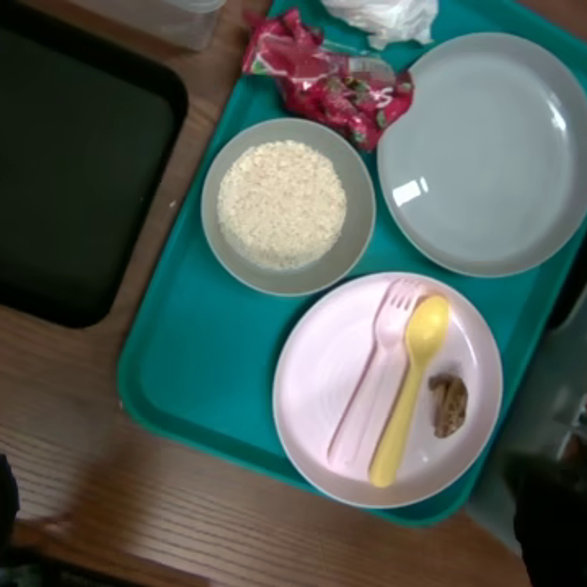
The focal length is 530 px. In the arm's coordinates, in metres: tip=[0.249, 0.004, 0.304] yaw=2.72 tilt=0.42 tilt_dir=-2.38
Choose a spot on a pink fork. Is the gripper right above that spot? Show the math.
Pink fork: pixel (361, 424)
Going straight down, the gripper lands at: (196, 312)
Gap right in the picture ≈ 0.131 m
Gap up in the picture ≈ -0.091 m
Picture right, in the arm's axes = (cos(yaw), sin(yaw)) = (cos(2.72), sin(2.72)) = (-0.912, 0.409)
Picture up, in the arm's axes = (-sin(yaw), cos(yaw)) = (-0.409, -0.912)
Move = gap right * picture right + gap up * picture up = 0.131 * (-0.912, 0.409) + (-0.091) * (-0.409, -0.912) = (-0.082, 0.137) m
Goal = tip + move = (0.249, 0.004) + (-0.082, 0.137) = (0.167, 0.141) m
Distance to move = sqrt((-0.082)^2 + 0.137^2) = 0.160 m
Lined up (within 0.02 m)? 0.160 >= 0.02, so no
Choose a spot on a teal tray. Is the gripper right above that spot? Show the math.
Teal tray: pixel (212, 326)
Going straight down, the gripper lands at: (196, 312)
Gap right in the picture ≈ 0.013 m
Gap up in the picture ≈ -0.011 m
Picture right, in the arm's axes = (cos(yaw), sin(yaw)) = (cos(2.72), sin(2.72)) = (-0.912, 0.409)
Picture up, in the arm's axes = (-sin(yaw), cos(yaw)) = (-0.409, -0.912)
Move = gap right * picture right + gap up * picture up = 0.013 * (-0.912, 0.409) + (-0.011) * (-0.409, -0.912) = (-0.007, 0.015) m
Goal = tip + move = (0.249, 0.004) + (-0.007, 0.015) = (0.242, 0.019) m
Distance to move = sqrt((-0.007)^2 + 0.015^2) = 0.017 m
Lined up (within 0.02 m)? 0.017 < 0.02, so yes
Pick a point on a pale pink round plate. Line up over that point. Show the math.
Pale pink round plate: pixel (328, 343)
Going straight down, the gripper lands at: (196, 312)
Gap right in the picture ≈ 0.102 m
Gap up in the picture ≈ -0.024 m
Picture right, in the arm's axes = (cos(yaw), sin(yaw)) = (cos(2.72), sin(2.72)) = (-0.912, 0.409)
Picture up, in the arm's axes = (-sin(yaw), cos(yaw)) = (-0.409, -0.912)
Move = gap right * picture right + gap up * picture up = 0.102 * (-0.912, 0.409) + (-0.024) * (-0.409, -0.912) = (-0.083, 0.064) m
Goal = tip + move = (0.249, 0.004) + (-0.083, 0.064) = (0.166, 0.068) m
Distance to move = sqrt((-0.083)^2 + 0.064^2) = 0.105 m
Already lined up (within 0.02 m)? 0.105 >= 0.02, so no
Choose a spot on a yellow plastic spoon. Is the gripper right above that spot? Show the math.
Yellow plastic spoon: pixel (431, 318)
Going straight down, the gripper lands at: (196, 312)
Gap right in the picture ≈ 0.182 m
Gap up in the picture ≈ -0.005 m
Picture right, in the arm's axes = (cos(yaw), sin(yaw)) = (cos(2.72), sin(2.72)) = (-0.912, 0.409)
Picture up, in the arm's axes = (-sin(yaw), cos(yaw)) = (-0.409, -0.912)
Move = gap right * picture right + gap up * picture up = 0.182 * (-0.912, 0.409) + (-0.005) * (-0.409, -0.912) = (-0.164, 0.079) m
Goal = tip + move = (0.249, 0.004) + (-0.164, 0.079) = (0.085, 0.083) m
Distance to move = sqrt((-0.164)^2 + 0.079^2) = 0.182 m
Lined up (within 0.02 m)? 0.182 >= 0.02, so no
